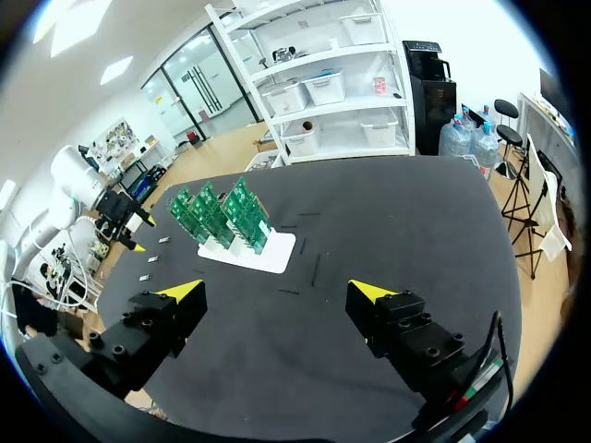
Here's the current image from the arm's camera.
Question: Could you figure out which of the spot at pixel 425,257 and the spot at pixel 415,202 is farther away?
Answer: the spot at pixel 415,202

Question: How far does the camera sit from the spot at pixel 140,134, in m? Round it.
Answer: 3.2 m

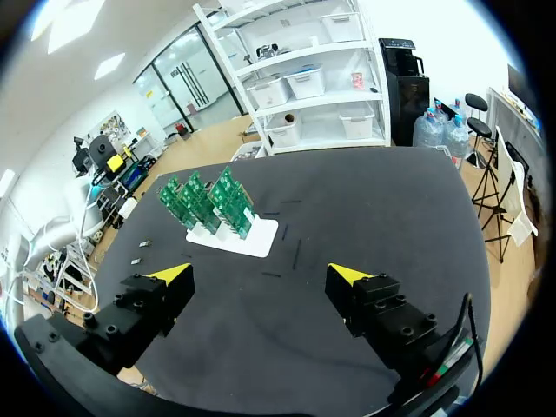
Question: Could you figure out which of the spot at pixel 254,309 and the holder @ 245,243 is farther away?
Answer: the holder @ 245,243

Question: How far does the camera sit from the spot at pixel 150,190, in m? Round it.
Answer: 0.8 m

